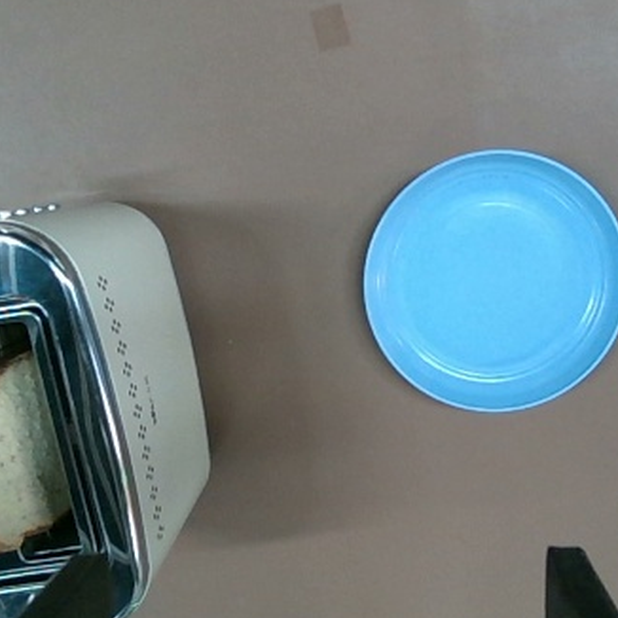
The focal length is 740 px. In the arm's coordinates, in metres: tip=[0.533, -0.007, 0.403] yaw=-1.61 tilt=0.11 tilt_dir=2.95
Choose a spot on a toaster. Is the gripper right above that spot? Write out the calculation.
Toaster: at (137, 374)
Going straight down, the gripper lands at: (374, 267)
Error right in the image ≈ -0.142 m
Error up in the image ≈ -0.043 m
Image right, in the arm's axes = (cos(yaw), sin(yaw)) = (cos(-1.61), sin(-1.61)) = (-0.039, -0.999)
Image up, in the arm's axes = (-sin(yaw), cos(yaw)) = (0.999, -0.039)
Move = error right × image right + error up × image up = -0.142 × (-0.039, -0.999) + (-0.043) × (0.999, -0.039) = (-0.037, 0.144) m
New position = tip + move = (0.533, -0.007) + (-0.037, 0.144) = (0.496, 0.137) m
Distance to move = √((-0.037)² + 0.144²) = 0.149 m
Lined up (within 0.02 m)? 0.149 ≥ 0.02, so no
